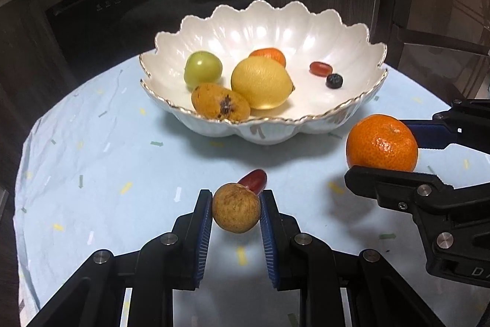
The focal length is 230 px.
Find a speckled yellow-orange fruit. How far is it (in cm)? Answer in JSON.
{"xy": [237, 207], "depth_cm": 10.6}
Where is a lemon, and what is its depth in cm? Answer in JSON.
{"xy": [261, 79], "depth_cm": 20.6}
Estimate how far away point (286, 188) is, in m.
0.185
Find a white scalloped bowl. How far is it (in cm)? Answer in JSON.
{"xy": [307, 38], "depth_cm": 31.3}
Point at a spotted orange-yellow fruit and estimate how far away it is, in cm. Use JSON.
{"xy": [379, 141], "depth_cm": 10.1}
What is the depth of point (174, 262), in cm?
7.0
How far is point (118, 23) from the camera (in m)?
0.472
